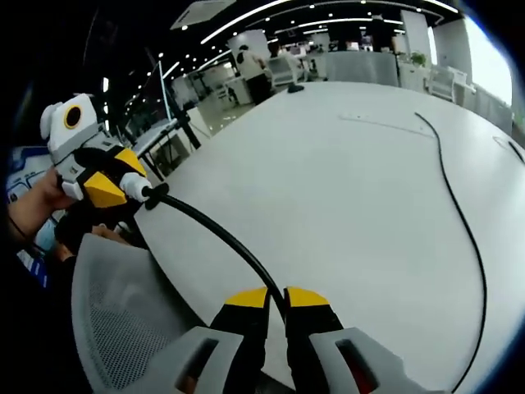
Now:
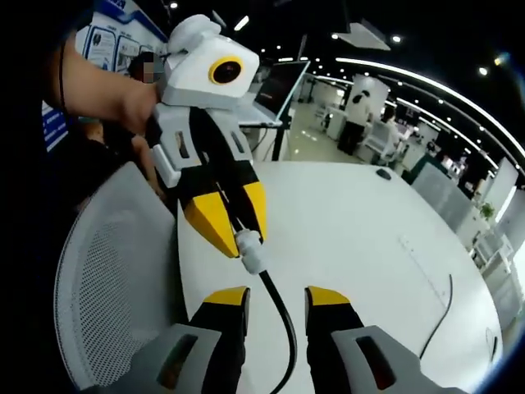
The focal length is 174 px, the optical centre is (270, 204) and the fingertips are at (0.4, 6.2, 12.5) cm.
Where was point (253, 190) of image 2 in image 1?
[122, 155]
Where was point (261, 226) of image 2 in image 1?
[139, 169]
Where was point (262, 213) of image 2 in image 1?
[137, 162]
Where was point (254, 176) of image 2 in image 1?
[122, 148]
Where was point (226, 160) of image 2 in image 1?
[102, 155]
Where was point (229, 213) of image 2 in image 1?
[109, 178]
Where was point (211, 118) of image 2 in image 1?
[86, 147]
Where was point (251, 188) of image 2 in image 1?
[120, 155]
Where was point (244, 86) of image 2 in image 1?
[90, 113]
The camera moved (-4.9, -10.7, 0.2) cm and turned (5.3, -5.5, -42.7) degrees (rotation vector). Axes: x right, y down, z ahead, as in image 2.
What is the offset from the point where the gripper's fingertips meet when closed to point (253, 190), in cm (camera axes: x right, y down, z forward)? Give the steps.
In image 1: (122, 155)
Lens distortion: too large to triangulate
Estimated depth: about 14.0 cm
Right of the camera = (x - centre x) * depth / focal length = (253 - 270) * 14.0 / 174 = -1.4 cm
Down from the camera = (y - centre y) * depth / focal length = (190 - 204) * 14.0 / 174 = -1.1 cm
Offset = (right, down, depth) - fingertips = (-1.4, -1.1, 14.0) - (0.4, 6.2, 12.5) = (-1.8, -7.3, 1.5) cm
Between the fingers? no
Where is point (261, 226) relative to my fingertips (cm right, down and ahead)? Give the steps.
In image 1: (139, 169)
Lens distortion: too large to triangulate
Estimated depth: about 13.3 cm
Right of the camera = (x - centre x) * depth / focal length = (261 - 270) * 13.3 / 174 = -0.7 cm
Down from the camera = (y - centre y) * depth / focal length = (226 - 204) * 13.3 / 174 = 1.7 cm
Offset = (right, down, depth) - fingertips = (-0.7, 1.7, 13.3) - (0.4, 6.2, 12.5) = (-1.1, -4.5, 0.8) cm
Between the fingers? no
